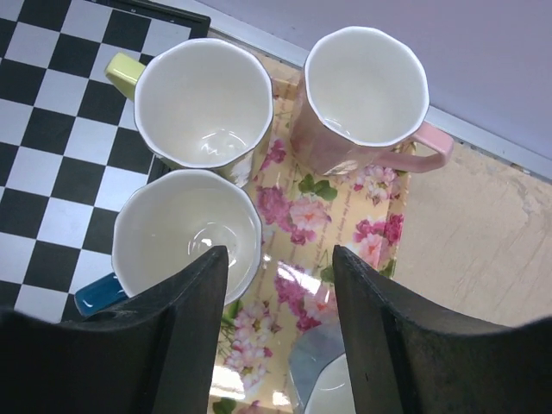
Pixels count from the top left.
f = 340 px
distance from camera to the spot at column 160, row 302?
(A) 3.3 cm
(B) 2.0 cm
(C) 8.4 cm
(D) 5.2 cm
C
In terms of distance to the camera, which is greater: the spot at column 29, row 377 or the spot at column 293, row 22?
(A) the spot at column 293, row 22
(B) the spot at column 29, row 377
A
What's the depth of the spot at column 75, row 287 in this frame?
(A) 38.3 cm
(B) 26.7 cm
B
